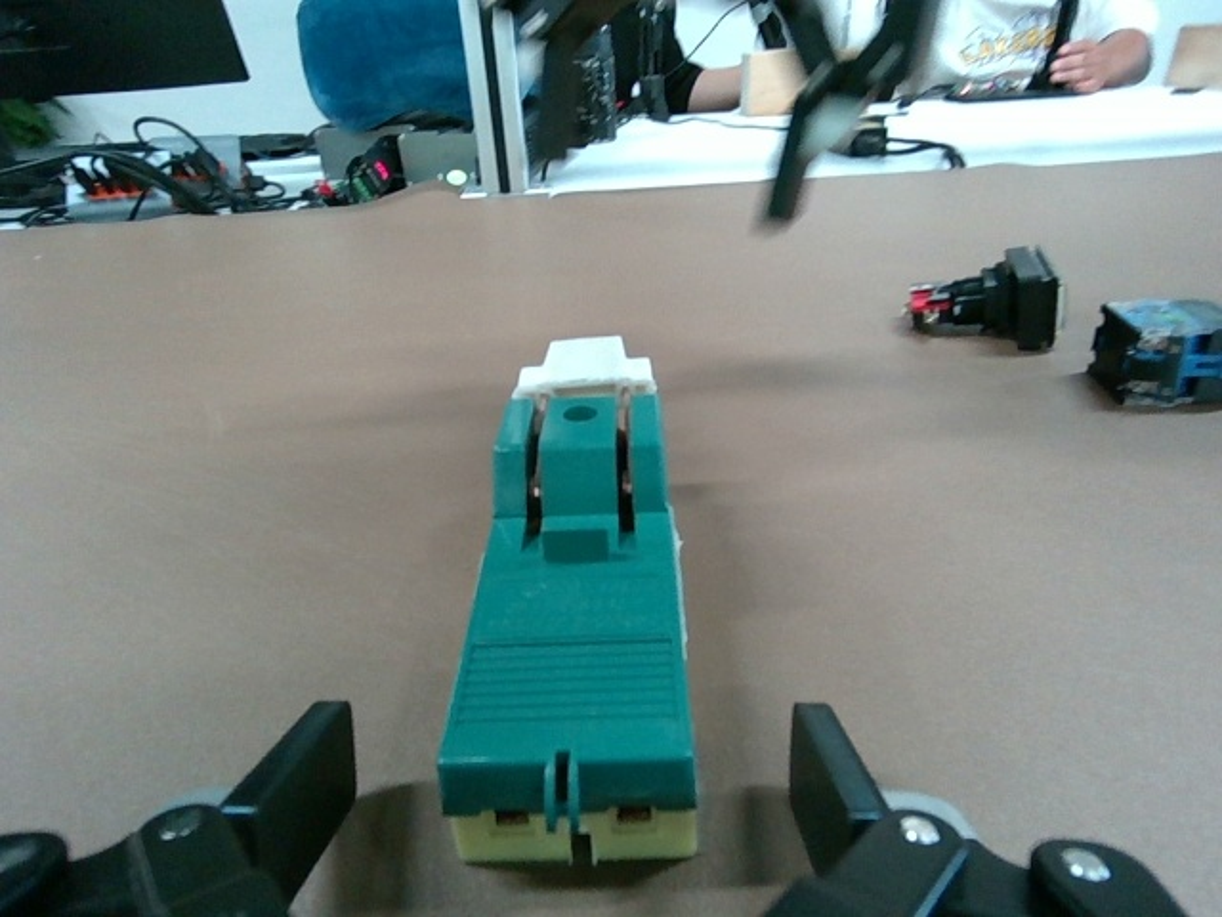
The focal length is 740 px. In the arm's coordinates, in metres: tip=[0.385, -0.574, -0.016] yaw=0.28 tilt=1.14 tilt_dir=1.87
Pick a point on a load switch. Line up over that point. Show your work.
Load switch: at (573, 631)
Spot straight below the gripper: (570, 746)
Error right in the picture ~ 0.004 m
Error up in the picture ~ -0.002 m
Picture right, in the arm's axes = (cos(yaw), sin(yaw)) = (cos(0.28), sin(0.28)) = (0.961, 0.276)
Picture up, in the arm's axes = (-sin(yaw), cos(yaw)) = (-0.276, 0.961)
Move = error right * picture right + error up * picture up = 0.004 * (0.961, 0.276) + (-0.002) * (-0.276, 0.961) = (0.004, -0.001) m
New position = tip + move = (0.385, -0.574) + (0.004, -0.001) = (0.389, -0.575) m
Length of the move = sqrt(0.004**2 + (-0.001)**2) = 0.004 m
Already lined up (within 0.02 m)? 0.004 < 0.02, so yes
